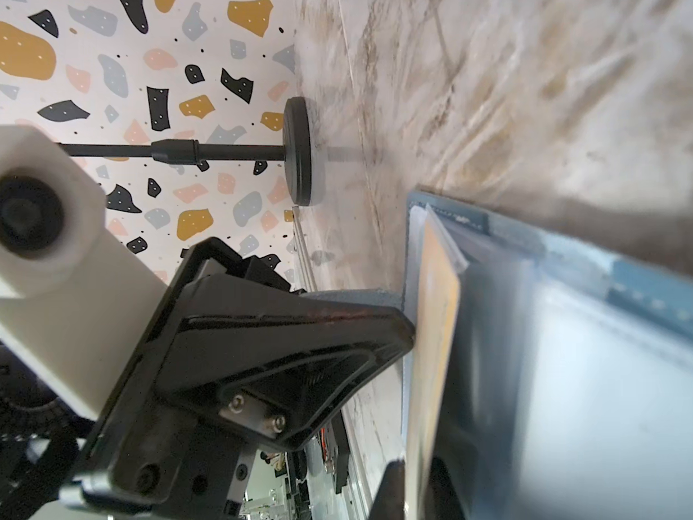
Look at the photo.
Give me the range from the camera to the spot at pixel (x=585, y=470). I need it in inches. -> The spot at pixel (x=585, y=470) sits about 2.3 in away.
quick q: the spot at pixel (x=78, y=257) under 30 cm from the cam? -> yes
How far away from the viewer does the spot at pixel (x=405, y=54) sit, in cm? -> Roughly 14.2 cm from the viewpoint.
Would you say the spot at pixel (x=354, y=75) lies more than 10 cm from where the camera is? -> yes
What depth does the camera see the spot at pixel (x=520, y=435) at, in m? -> 0.076 m, roughly.
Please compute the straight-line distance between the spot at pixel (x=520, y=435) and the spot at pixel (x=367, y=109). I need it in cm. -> That's roughly 16.4 cm.
